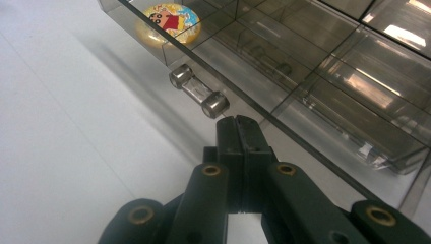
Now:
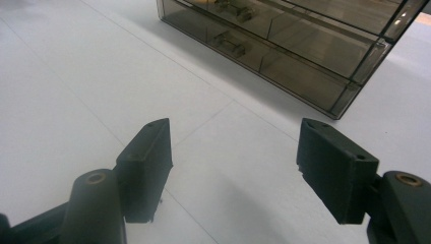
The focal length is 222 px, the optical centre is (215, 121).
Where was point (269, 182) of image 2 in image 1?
out of view
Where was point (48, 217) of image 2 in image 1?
on the gripper
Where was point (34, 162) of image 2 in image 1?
[25, 230]
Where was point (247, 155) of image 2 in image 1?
hidden
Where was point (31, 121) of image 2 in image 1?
[19, 164]
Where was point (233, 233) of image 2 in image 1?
out of view
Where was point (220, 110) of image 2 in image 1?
hidden
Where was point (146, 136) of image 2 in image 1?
on the gripper
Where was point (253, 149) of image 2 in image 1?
hidden
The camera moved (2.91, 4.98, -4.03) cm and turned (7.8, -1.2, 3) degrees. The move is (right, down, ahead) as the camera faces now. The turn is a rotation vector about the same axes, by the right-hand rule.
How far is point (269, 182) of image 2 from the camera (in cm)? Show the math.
Same point in image 1: out of view, so can't triangulate
Estimated depth ≈ 14.7 cm
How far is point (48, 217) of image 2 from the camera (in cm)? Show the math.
Same point in image 1: it moves with the camera, so can't triangulate
Estimated depth ≈ 5.8 cm
